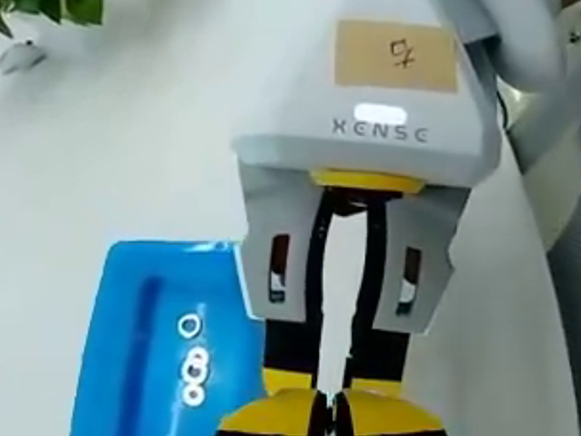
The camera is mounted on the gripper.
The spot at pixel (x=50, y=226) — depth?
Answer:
about 376 mm
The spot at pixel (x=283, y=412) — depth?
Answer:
about 98 mm
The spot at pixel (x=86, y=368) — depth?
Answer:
about 236 mm
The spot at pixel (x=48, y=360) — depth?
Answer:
about 294 mm
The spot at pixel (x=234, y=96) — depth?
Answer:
about 448 mm
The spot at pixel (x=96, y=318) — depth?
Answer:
about 256 mm
